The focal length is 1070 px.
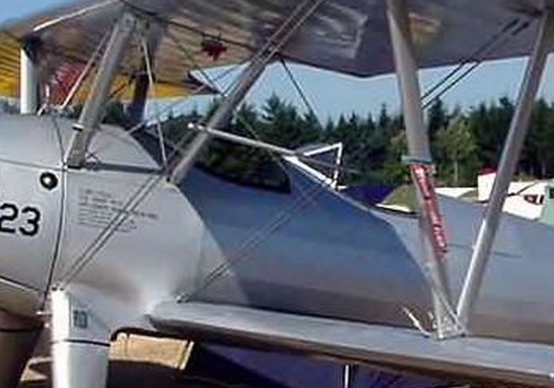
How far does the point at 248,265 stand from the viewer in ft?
18.0

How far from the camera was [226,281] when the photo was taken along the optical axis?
545 cm

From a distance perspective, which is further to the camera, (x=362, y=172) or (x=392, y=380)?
(x=392, y=380)

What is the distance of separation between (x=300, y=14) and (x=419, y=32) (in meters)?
0.96

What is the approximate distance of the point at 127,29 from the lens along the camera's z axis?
533 cm

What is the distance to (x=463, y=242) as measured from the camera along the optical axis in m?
6.20

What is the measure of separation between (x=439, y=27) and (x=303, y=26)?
72 centimetres

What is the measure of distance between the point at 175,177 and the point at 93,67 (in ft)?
4.34

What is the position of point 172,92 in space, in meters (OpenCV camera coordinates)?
(-0.75, -0.74, 7.94)

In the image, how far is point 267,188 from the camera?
5.74 m

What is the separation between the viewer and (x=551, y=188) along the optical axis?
22.3 metres

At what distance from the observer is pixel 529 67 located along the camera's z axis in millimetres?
5037

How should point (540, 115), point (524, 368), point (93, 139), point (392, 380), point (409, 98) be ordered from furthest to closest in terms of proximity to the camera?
point (540, 115) → point (392, 380) → point (93, 139) → point (409, 98) → point (524, 368)

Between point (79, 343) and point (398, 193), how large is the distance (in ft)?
9.17

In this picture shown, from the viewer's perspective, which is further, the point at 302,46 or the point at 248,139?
the point at 302,46

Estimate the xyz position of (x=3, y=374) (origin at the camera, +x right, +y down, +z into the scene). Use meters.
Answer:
(-1.45, 0.97, 5.88)

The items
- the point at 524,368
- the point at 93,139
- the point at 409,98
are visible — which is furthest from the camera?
the point at 93,139

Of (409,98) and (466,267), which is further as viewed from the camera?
(466,267)

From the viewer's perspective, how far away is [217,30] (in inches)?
229

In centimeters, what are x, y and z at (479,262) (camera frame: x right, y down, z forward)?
(93, 32, 490)

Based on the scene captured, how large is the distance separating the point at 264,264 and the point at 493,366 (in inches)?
76.7

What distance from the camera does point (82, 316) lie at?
16.3ft

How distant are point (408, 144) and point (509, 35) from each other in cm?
127
